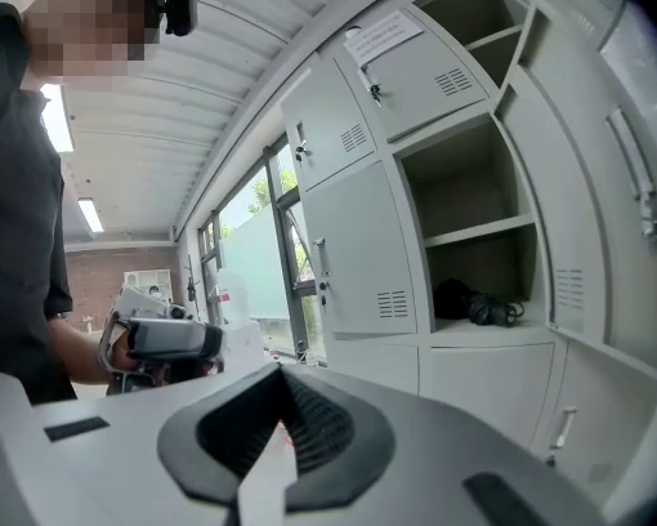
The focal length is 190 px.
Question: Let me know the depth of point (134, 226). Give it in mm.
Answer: about 2855 mm

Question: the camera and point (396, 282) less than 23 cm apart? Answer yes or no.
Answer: no

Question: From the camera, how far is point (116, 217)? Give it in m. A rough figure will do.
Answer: about 2.28 m

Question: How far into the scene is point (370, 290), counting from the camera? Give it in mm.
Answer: about 506 mm

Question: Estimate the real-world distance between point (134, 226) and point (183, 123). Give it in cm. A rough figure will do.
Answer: about 302 cm

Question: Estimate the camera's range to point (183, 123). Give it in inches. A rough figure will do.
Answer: about 57 in

